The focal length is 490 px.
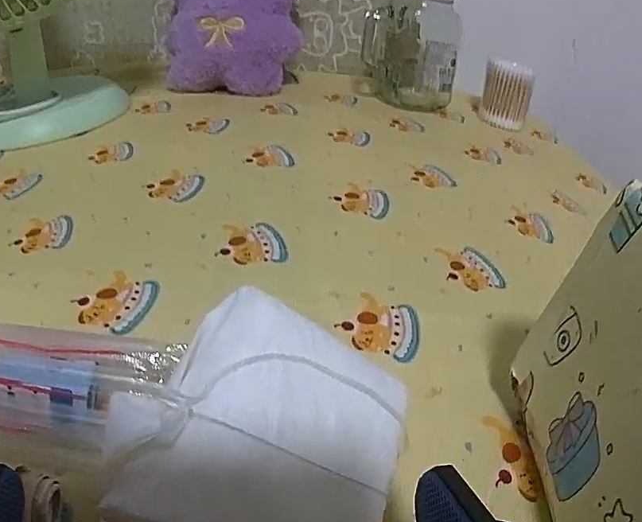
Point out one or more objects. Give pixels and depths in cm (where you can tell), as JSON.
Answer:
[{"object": "purple plush toy", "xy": [231, 8], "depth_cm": 42.6}, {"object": "cotton swab tub", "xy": [509, 91], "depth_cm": 47.9}, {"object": "glass jar", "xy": [418, 40]}]

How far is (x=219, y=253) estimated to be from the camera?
239mm

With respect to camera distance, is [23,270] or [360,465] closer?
[360,465]

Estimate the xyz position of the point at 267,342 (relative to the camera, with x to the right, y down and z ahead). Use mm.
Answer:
(-14, 22, 132)

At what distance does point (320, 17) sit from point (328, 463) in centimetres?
54.1

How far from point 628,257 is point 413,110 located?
0.40 meters

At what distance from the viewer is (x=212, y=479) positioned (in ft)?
0.33

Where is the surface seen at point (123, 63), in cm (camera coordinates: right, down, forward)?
(-22.8, -25.2, 53.6)

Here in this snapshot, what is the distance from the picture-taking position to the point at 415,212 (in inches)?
11.81

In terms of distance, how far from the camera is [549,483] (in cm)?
14.1

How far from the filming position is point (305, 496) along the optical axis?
109 millimetres

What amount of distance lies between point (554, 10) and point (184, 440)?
674 millimetres

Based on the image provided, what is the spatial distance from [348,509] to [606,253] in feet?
0.34

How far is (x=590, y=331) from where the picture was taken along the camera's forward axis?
0.433ft

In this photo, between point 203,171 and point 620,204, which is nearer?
point 620,204

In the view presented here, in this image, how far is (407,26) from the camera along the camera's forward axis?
446 millimetres

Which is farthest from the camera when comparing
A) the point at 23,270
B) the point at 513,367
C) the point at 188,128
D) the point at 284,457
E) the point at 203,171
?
the point at 188,128

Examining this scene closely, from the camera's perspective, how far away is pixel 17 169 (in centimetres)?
30.6
